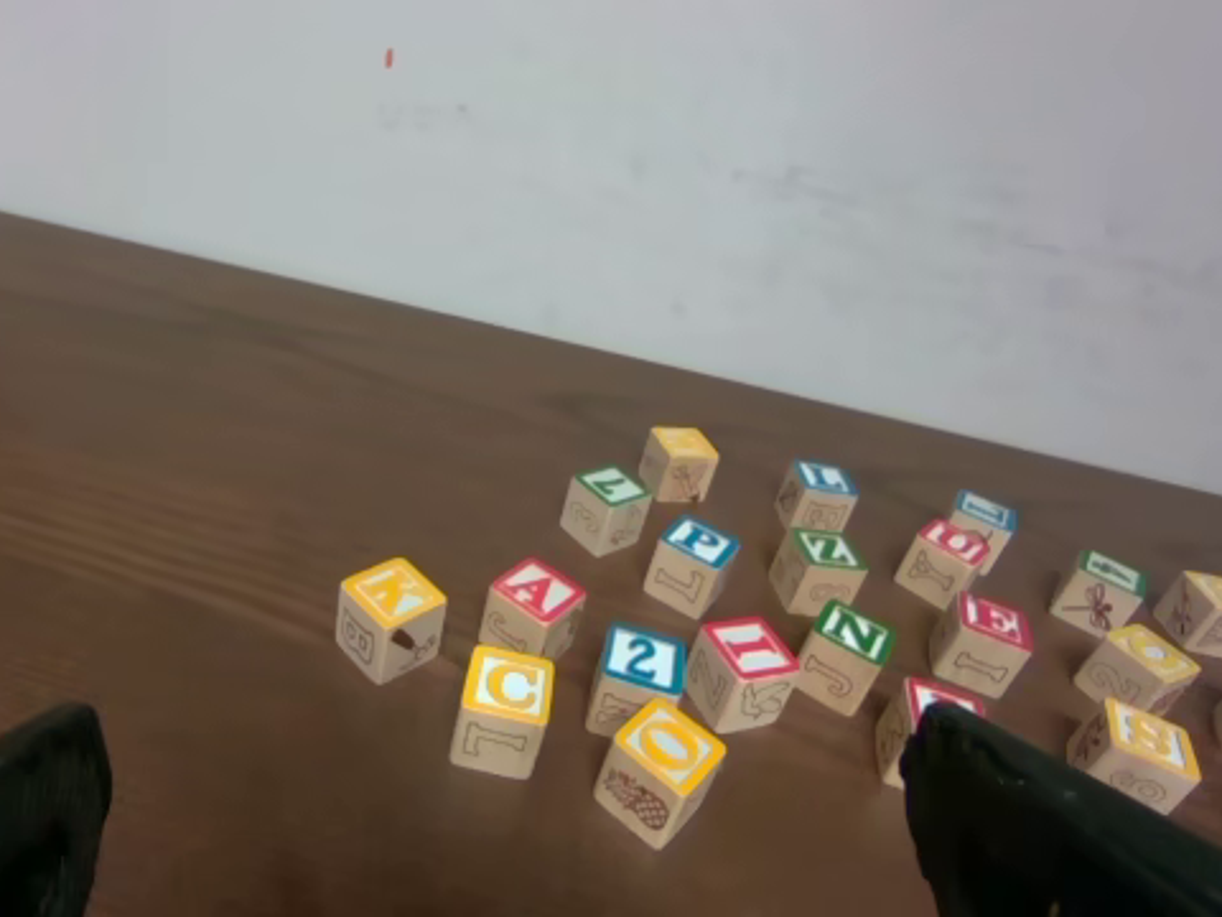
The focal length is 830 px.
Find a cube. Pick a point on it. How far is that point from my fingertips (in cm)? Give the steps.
Where the fingertips would meet: at (491, 752), depth: about 9.5 cm
Cube: at (665, 752), depth: about 27.1 cm
Forward = object depth - fingertip depth = 27.1 - 9.5 = 17.6 cm
Right of the fingertips: about 5.5 cm
Down from the fingertips: about 6.3 cm
Straight-line distance = sqrt(forward^2 + right^2 + down^2) = sqrt(17.6^2 + 5.5^2 + 6.3^2) = 19.5 cm
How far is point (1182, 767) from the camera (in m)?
0.31
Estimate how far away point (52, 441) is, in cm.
40.3
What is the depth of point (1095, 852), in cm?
6.6
